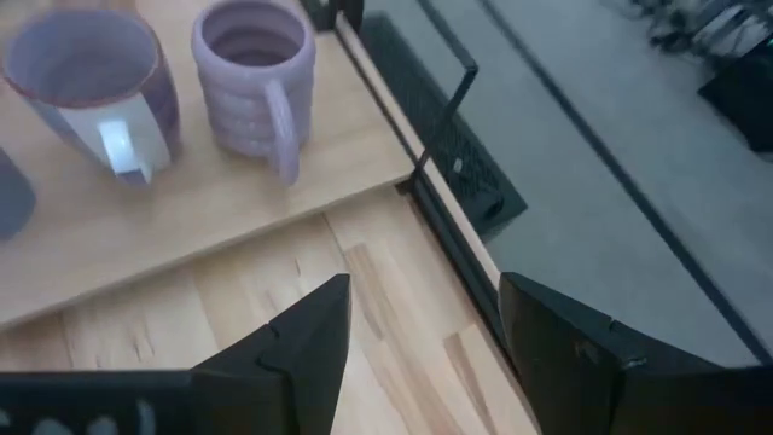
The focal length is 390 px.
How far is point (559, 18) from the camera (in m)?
2.116
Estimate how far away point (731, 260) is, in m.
1.649
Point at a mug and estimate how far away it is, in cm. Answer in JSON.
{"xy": [254, 48], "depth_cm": 30.8}
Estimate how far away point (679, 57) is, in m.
2.212
